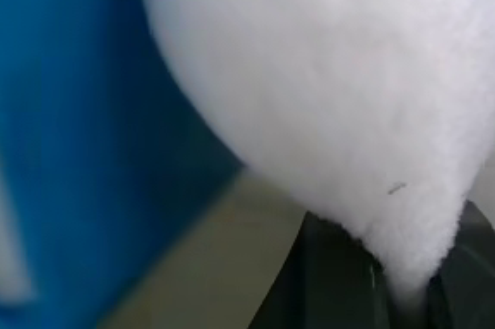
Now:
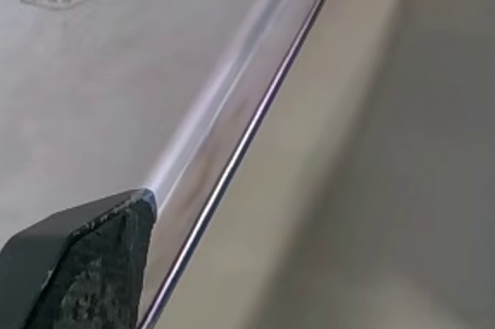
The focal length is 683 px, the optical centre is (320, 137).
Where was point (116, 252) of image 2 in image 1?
on the gripper
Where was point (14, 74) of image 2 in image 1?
out of view
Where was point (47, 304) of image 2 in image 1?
on the gripper
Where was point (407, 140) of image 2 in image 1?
hidden
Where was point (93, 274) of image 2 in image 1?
on the gripper
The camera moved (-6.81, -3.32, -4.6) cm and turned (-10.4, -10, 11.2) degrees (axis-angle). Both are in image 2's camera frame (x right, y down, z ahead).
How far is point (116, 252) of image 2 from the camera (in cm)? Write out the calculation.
Same point in image 1: it moves with the camera, so can't triangulate
Depth by eye ≈ 8.8 cm
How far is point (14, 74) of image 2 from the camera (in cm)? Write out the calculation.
Same point in image 1: out of view, so can't triangulate
Depth by eye ≈ 21.9 cm
